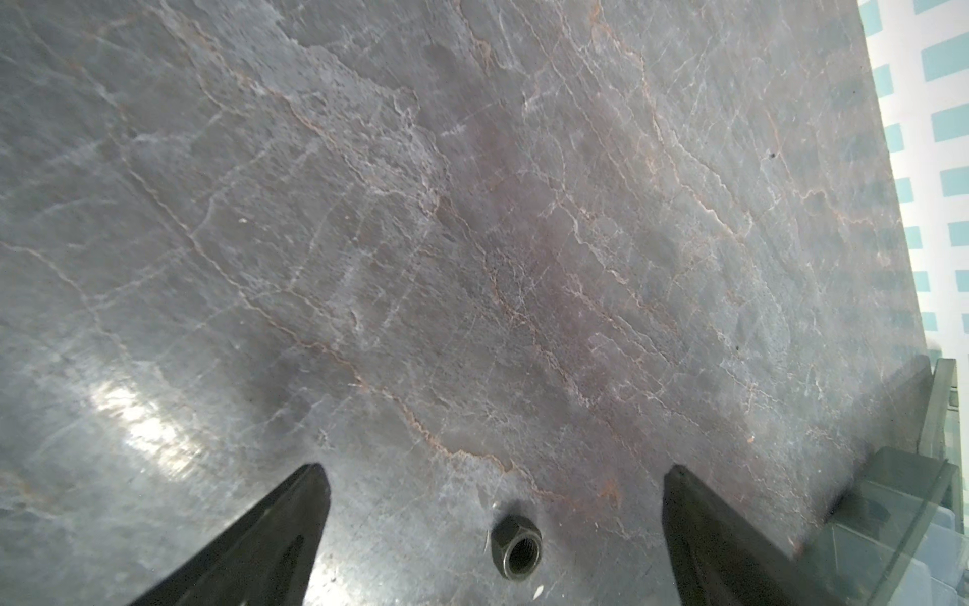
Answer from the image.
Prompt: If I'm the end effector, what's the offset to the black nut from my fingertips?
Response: Right: 0.5 in, then down: 2.7 in, then forward: 1.0 in.

